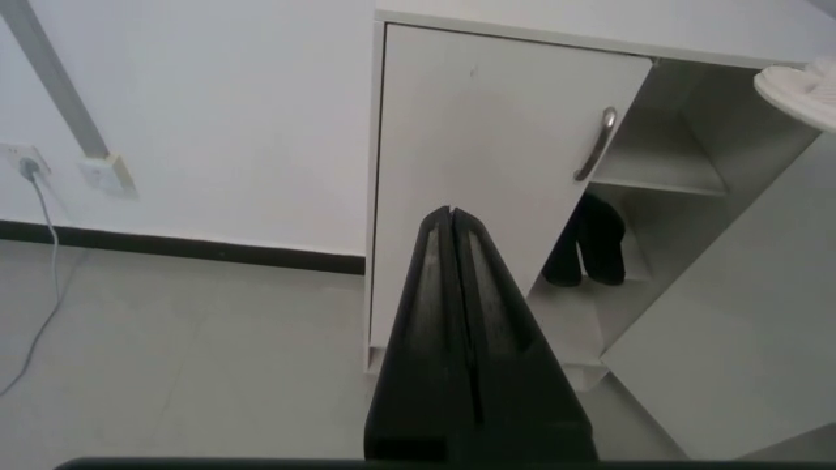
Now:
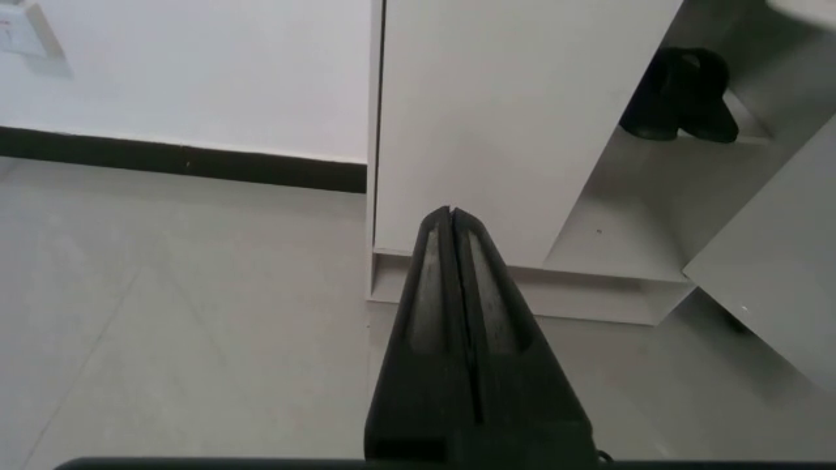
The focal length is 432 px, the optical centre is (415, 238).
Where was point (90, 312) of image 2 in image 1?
[159, 384]
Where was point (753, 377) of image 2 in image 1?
[655, 429]
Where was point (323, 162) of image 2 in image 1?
[330, 254]
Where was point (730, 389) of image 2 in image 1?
[637, 439]
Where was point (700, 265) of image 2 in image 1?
[615, 352]
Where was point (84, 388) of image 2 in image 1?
[161, 445]
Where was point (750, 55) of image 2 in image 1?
[643, 209]
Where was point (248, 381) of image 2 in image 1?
[279, 438]
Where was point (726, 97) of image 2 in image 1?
[624, 241]
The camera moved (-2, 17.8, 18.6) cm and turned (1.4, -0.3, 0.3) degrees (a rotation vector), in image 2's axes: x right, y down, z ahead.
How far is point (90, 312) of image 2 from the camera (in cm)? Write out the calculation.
In image 1: (159, 384)
Lens distortion: small
Without the rotation = (159, 384) rotated by (-1.4, 0.3, -0.3) degrees = (161, 397)
Disparity in y = 397 - 312 = 85 px
Pixels from centre = 397 - 238 = 159 px
Depth = (focal length * move down - pixels from centre * move ahead) / disparity = (432 * 17.8 - 159 * 18.6) / 85 = (7689.6 - 2957.4) / 85 = 4732.2 / 85 = 55.7 cm
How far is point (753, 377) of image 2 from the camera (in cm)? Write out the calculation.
In image 1: (655, 429)
Lens distortion: small
Without the rotation = (655, 429) rotated by (-1.4, 0.3, -0.3) degrees = (662, 441)
Disparity in x = 662 - 753 = -91 px
Pixels from centre = 662 - 415 = 247 px
Depth = (focal length * move right - pixels from centre * move ahead) / disparity = (432 * (-2) - 247 * 18.6) / (-91) = (-864 - 4594.2) / (-91) = -5458.2 / (-91) = 60.0 cm
